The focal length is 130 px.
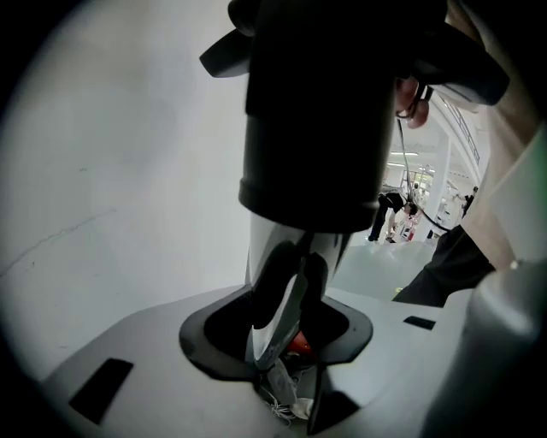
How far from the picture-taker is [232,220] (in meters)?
0.555

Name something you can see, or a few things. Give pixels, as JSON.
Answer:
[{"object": "wide black collar", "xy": [325, 110]}, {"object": "shiny silver wand tube", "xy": [272, 257]}]

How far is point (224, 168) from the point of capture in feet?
1.297

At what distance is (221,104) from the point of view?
279 mm
